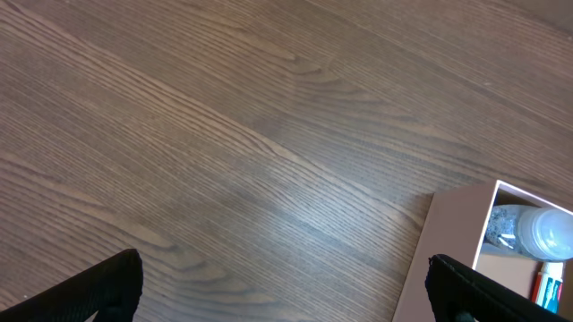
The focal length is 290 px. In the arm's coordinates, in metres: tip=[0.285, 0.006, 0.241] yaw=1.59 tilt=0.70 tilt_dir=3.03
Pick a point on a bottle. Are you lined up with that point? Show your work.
Bottle: at (530, 231)
Spot straight below the gripper: (263, 241)
Offset right in the image ≈ 0.218 m
Offset up in the image ≈ 0.013 m
Image right, in the arm's axes = (cos(yaw), sin(yaw)) = (cos(1.59), sin(1.59)) = (-0.019, 1.000)
Image up, in the arm's axes = (-sin(yaw), cos(yaw)) = (-1.000, -0.019)
Move = offset right × image right + offset up × image up = 0.218 × (-0.019, 1.000) + 0.013 × (-1.000, -0.019) = (-0.017, 0.218) m
Goal = tip + move = (0.285, 0.006) + (-0.017, 0.218) = (0.268, 0.224) m
Distance to move = √((-0.017)² + 0.218²) = 0.219 m
Lined up (within 0.02 m)? 0.219 ≥ 0.02, so no
